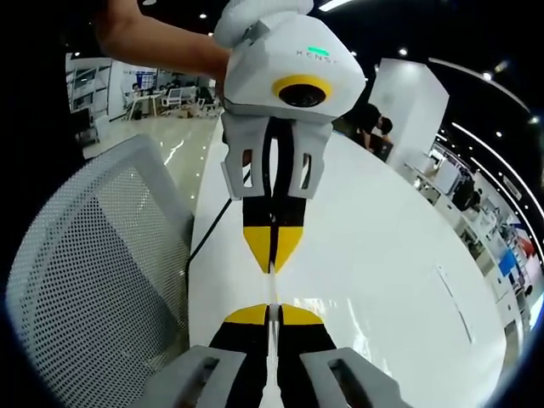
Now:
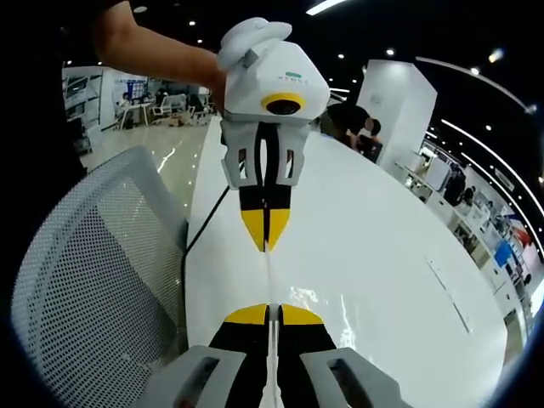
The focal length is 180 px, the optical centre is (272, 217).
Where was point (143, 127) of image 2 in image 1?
[151, 118]
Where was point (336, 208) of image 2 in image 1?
[346, 207]
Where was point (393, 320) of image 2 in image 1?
[398, 325]
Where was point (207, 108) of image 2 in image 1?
[217, 100]
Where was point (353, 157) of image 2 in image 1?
[365, 157]
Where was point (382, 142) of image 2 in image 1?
[393, 142]
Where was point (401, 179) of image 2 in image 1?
[411, 181]
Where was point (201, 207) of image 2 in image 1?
[208, 201]
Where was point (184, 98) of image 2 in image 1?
[194, 90]
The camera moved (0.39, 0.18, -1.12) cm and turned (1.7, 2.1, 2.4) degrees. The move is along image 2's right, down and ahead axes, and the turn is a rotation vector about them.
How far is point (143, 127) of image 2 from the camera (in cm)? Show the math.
Match in image 1: (151, 118)
Lens distortion: too large to triangulate
Depth by eye ~ 338.3 cm
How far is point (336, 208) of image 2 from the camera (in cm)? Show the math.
Match in image 1: (346, 207)
Lens distortion: small
Corrected for the turn = (346, 207) rotated by (-1.7, -2.1, -2.4) degrees = (338, 210)
Shift in x = 338 - 336 = 2 px, too small to triangulate
Depth by eye ~ 45.6 cm
